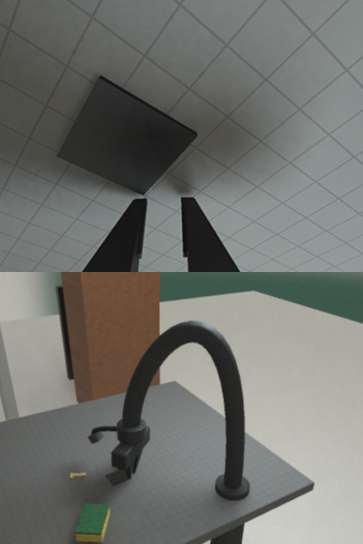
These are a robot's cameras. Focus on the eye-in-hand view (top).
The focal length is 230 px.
The vector from the tile at (124, 138) to point (229, 183) has a length of 60mm.
Depth-wise, of point (229, 183) and point (118, 81), the nearer is point (118, 81).
By my estimate, the tile at (124, 138) is 103mm from the camera.
In camera coordinates, point (113, 21) has a depth of 78mm.
